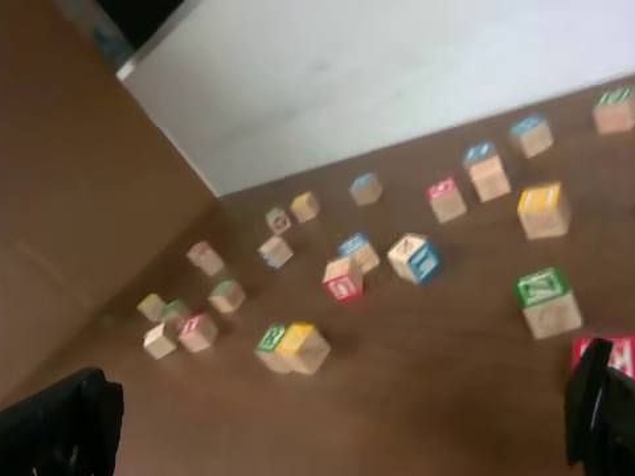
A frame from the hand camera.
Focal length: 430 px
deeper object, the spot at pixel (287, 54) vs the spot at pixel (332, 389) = spot at pixel (287, 54)
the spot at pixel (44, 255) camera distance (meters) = 0.887
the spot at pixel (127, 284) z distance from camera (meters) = 0.954
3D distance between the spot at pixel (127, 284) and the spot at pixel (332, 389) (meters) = 0.739
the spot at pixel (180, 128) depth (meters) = 1.048
